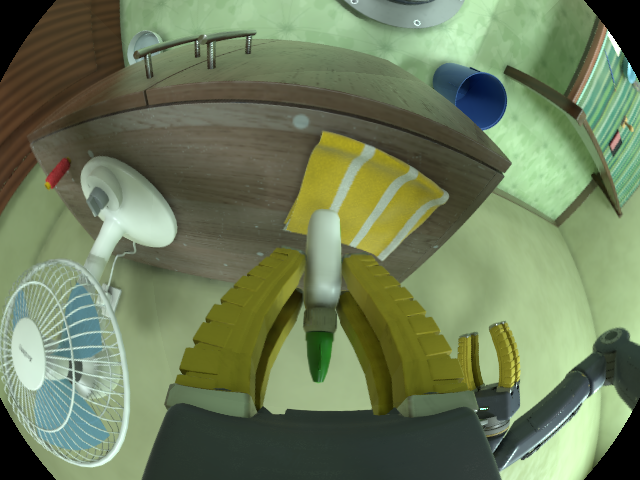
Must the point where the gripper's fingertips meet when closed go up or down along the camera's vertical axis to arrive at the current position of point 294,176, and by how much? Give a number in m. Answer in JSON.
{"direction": "up", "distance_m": 0.094}

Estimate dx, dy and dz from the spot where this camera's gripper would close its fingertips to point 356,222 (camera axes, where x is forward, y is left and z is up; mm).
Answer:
(121, -45, 50)

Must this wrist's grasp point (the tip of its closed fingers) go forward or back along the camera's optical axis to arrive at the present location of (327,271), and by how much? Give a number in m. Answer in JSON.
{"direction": "back", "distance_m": 0.022}

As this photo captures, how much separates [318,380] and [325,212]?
107mm

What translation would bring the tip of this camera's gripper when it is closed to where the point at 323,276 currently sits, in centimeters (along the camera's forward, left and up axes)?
(-2.3, -0.1, 0.8)

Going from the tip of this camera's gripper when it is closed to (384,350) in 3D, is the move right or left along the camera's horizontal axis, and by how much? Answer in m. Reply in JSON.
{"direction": "right", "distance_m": 0.026}

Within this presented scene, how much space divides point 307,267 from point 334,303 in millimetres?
27

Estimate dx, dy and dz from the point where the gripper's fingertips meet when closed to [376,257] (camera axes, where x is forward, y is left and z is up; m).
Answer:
(0.196, -0.091, 0.000)

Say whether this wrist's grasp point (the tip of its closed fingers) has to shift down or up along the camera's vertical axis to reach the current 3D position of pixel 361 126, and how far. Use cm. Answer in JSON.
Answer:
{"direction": "up", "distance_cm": 12.6}

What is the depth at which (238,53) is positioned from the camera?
24.0 cm

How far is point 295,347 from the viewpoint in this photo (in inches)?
16.52

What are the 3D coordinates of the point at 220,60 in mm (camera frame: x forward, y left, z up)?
(196, 134, 242)

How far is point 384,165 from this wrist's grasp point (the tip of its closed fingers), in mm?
121

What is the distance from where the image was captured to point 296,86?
0.456 ft

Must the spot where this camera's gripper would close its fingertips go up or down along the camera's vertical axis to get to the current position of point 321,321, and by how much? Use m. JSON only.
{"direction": "down", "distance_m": 0.019}

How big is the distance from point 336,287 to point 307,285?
17 millimetres

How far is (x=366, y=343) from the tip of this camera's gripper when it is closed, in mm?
53

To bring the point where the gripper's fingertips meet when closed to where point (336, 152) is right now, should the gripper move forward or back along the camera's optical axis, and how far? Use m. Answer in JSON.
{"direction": "forward", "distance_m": 0.035}

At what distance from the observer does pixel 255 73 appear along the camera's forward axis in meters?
0.151

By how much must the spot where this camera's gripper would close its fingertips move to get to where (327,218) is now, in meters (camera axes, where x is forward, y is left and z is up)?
(-0.002, -0.004, 0.043)
